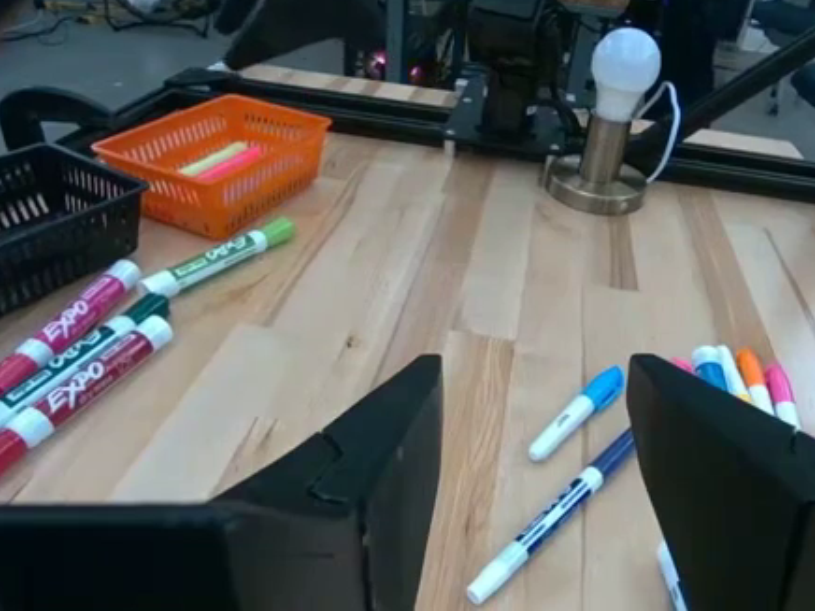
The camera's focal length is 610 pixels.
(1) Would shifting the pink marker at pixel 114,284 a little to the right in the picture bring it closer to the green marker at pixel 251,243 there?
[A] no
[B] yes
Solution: B
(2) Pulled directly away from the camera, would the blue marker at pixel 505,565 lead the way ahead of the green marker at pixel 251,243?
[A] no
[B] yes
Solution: A
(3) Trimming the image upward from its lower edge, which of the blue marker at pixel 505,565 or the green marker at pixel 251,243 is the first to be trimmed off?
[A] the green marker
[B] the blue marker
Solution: B
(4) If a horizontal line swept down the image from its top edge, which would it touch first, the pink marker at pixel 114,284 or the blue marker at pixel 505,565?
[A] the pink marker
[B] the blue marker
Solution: A
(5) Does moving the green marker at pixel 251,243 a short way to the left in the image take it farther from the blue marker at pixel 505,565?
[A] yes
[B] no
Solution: A
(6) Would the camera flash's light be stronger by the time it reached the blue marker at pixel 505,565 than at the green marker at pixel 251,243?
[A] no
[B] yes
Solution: B
